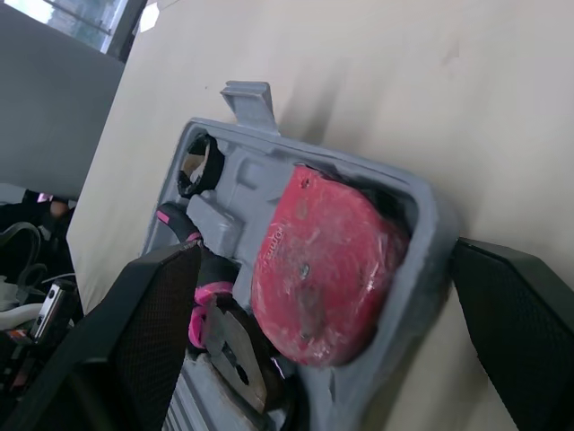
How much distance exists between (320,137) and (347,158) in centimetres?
4.7

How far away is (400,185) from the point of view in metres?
0.094

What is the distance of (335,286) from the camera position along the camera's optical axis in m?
0.102

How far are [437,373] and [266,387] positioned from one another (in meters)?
0.061

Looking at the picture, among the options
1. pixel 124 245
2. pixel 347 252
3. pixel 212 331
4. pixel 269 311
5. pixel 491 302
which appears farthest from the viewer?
pixel 124 245

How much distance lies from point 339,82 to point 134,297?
12.5 centimetres

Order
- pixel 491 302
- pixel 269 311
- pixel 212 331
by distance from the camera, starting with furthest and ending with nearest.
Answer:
1. pixel 212 331
2. pixel 269 311
3. pixel 491 302

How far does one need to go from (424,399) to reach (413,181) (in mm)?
59

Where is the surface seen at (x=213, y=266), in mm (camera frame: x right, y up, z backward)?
(-37, -25, -171)

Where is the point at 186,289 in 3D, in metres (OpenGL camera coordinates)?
(-0.026, -0.019, -0.088)

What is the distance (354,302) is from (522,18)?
0.306ft

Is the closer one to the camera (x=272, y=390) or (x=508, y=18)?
(x=508, y=18)

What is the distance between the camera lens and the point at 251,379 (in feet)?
0.434

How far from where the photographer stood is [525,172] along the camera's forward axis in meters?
0.090

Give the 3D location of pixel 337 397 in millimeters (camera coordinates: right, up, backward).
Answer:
(14, -53, -100)

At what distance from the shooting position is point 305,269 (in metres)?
0.116

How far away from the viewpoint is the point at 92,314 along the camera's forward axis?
0.201ft

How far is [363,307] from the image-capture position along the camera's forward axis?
3.66 inches

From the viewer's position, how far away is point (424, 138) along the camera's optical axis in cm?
11.3

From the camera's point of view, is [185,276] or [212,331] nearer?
[185,276]

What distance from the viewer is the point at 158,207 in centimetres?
23.4

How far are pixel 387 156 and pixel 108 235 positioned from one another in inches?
14.81

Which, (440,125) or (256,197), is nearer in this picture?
(440,125)
